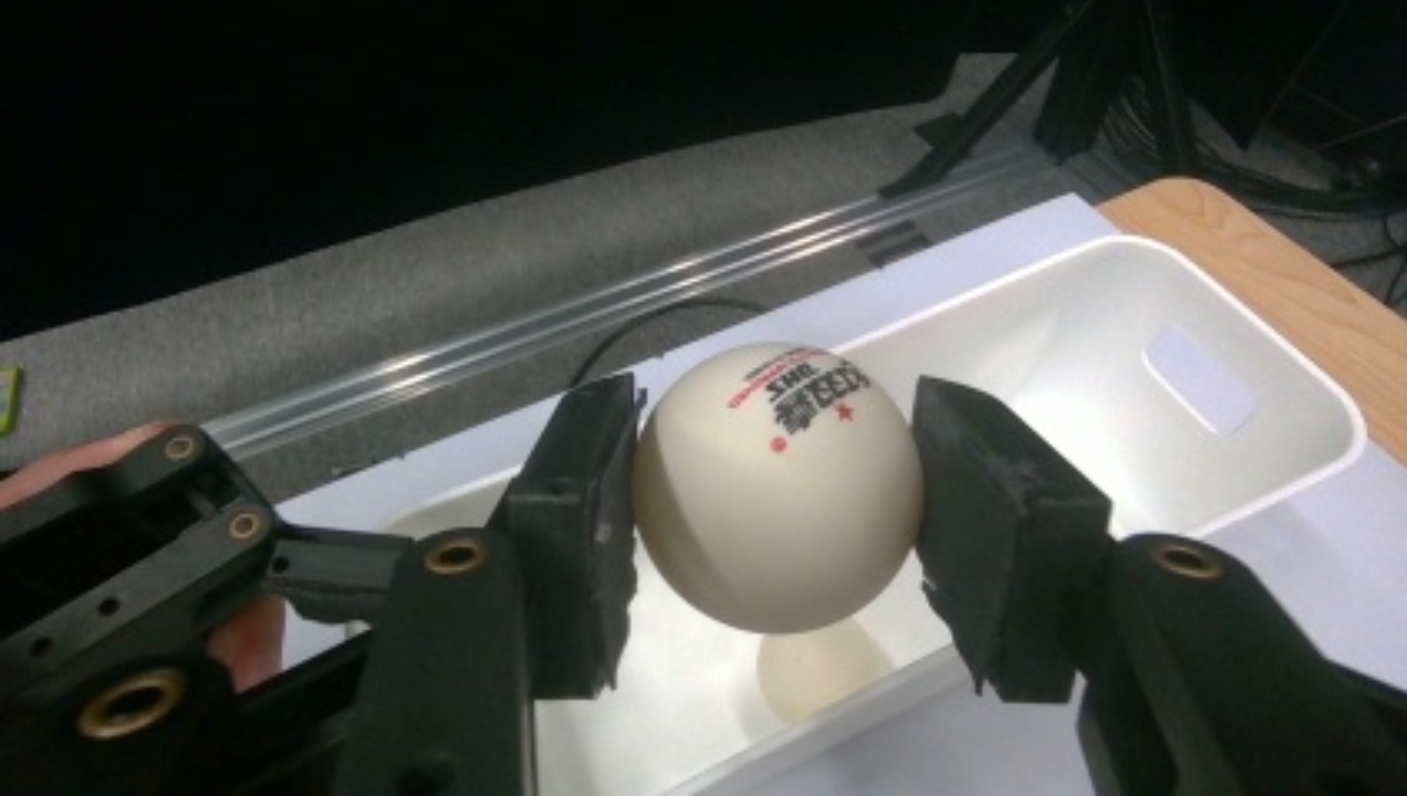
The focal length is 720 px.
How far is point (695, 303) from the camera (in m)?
1.231
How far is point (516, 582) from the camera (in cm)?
6.5
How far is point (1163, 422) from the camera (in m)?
0.262
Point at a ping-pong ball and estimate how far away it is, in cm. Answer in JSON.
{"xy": [778, 495], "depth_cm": 8.3}
